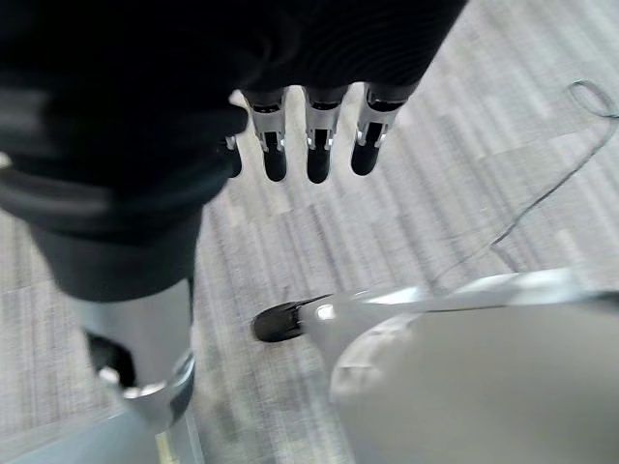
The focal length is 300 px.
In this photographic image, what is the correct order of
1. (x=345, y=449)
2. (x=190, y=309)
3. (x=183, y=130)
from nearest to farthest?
(x=183, y=130) → (x=190, y=309) → (x=345, y=449)

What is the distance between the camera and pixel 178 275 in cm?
6.3

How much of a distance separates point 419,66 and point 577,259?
79.4cm

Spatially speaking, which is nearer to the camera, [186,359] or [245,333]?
[186,359]

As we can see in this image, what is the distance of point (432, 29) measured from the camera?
0.06 m

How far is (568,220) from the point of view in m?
0.66

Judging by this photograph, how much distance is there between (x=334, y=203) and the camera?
0.67 metres

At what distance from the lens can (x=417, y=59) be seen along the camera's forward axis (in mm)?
66

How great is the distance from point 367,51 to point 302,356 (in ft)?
1.90

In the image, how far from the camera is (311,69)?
0.212ft

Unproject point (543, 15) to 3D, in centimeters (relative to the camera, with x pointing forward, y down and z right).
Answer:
(81.8, -62.7, 67.4)

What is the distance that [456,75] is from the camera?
30.09 inches

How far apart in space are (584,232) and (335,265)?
53.4 centimetres

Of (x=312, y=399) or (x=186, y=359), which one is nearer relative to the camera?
(x=186, y=359)

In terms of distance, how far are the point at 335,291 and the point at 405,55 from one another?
575 millimetres

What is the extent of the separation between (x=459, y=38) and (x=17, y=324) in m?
1.21

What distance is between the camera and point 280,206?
67.2 centimetres

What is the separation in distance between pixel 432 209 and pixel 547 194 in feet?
0.85

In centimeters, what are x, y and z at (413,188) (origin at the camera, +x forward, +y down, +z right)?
(67.8, -12.8, 26.3)

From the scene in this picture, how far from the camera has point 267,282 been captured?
0.63 meters

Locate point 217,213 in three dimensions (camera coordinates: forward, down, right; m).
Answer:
(0.671, -0.074, -0.170)

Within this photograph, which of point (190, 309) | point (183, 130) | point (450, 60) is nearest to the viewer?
point (183, 130)

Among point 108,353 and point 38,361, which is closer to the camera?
point 108,353
